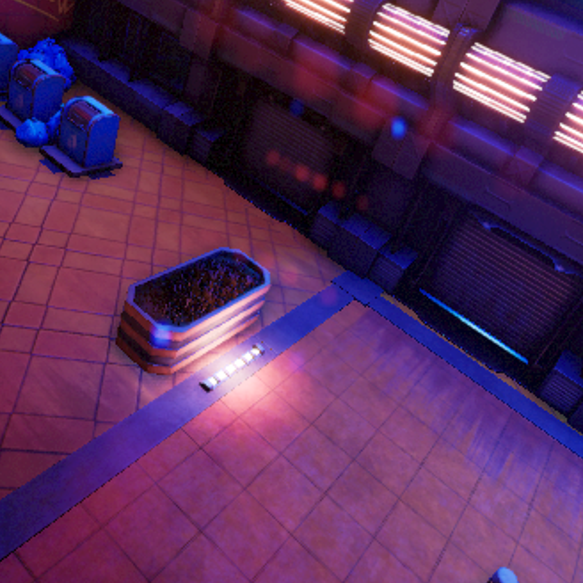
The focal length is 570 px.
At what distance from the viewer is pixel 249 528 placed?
21.2 feet

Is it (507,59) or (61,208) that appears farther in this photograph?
(61,208)

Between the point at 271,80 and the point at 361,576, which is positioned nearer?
the point at 361,576

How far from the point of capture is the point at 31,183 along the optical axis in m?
9.85

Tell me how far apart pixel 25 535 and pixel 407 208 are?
7750 millimetres

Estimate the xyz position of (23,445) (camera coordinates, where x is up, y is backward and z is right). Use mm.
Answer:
(-1566, -6301, -2816)

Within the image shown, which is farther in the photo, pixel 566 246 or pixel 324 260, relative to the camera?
pixel 324 260

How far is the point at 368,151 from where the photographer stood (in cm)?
1019

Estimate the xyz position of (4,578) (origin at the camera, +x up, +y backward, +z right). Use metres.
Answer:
(-2.44, -5.36, -2.49)

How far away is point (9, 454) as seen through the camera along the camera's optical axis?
618cm

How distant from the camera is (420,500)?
24.5 feet

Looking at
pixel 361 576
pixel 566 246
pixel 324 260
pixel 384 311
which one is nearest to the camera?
pixel 361 576

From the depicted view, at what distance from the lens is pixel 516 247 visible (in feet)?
32.0

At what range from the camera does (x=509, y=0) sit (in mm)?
7991

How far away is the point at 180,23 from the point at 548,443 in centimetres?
1043

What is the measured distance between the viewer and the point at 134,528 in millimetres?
6051

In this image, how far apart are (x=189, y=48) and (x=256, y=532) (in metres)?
9.23

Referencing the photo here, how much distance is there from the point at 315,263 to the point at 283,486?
4808 millimetres

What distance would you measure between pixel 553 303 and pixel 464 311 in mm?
1588

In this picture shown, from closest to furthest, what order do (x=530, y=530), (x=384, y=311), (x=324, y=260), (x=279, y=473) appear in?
(x=279, y=473) < (x=530, y=530) < (x=384, y=311) < (x=324, y=260)

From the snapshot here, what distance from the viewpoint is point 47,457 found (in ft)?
20.6

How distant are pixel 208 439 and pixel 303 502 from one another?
4.29ft

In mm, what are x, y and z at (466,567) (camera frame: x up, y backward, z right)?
(-3094, -6979, 2012)
